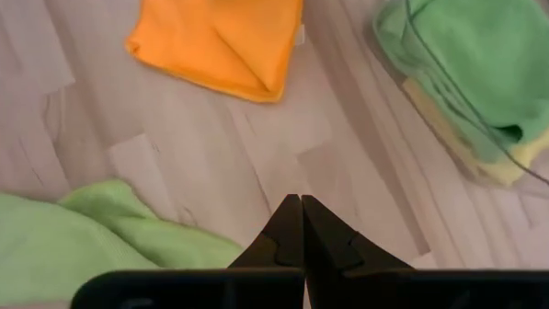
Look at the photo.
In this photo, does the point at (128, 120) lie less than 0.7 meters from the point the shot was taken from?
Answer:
Yes
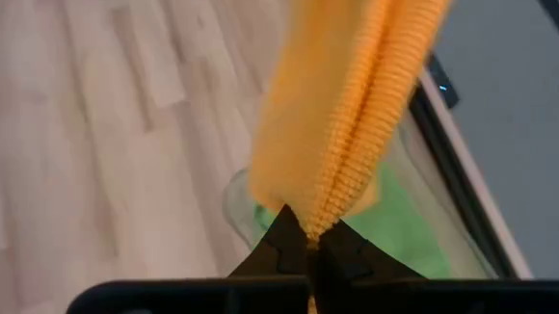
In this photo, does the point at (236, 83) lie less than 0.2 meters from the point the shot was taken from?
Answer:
No
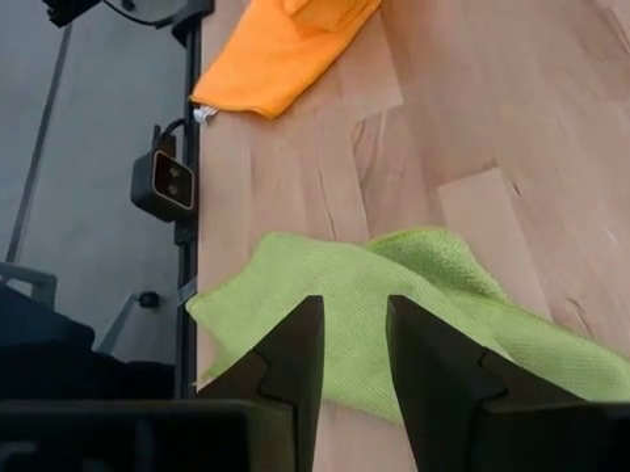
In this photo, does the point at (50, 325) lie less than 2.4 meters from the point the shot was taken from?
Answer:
Yes
